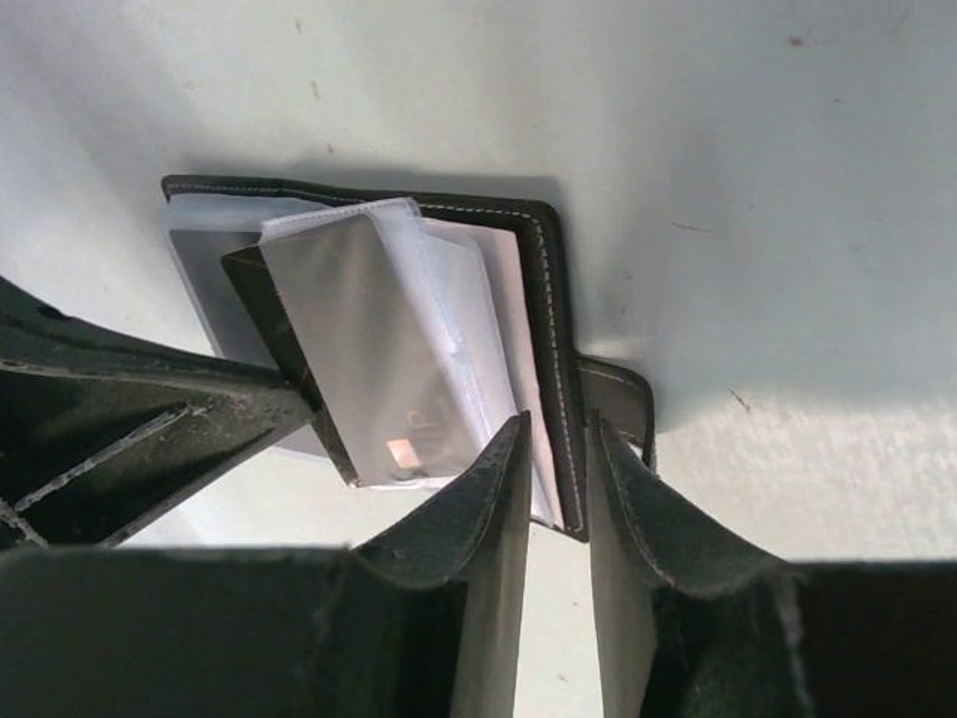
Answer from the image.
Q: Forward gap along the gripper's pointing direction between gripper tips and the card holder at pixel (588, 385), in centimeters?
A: 1.8 cm.
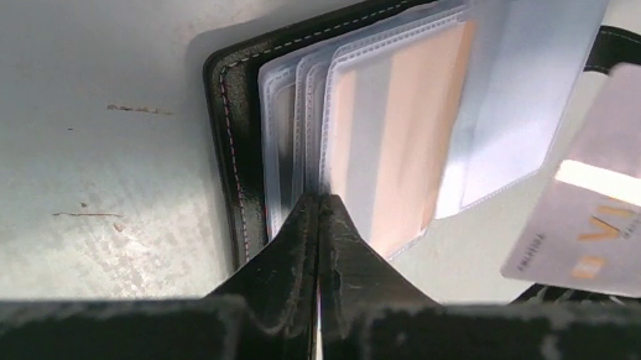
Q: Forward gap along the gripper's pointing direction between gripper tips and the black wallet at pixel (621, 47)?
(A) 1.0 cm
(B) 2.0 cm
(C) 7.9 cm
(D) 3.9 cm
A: C
